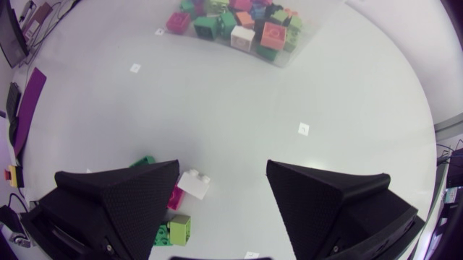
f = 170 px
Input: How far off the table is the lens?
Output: 21.0cm
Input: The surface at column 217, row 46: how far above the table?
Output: 0.0cm
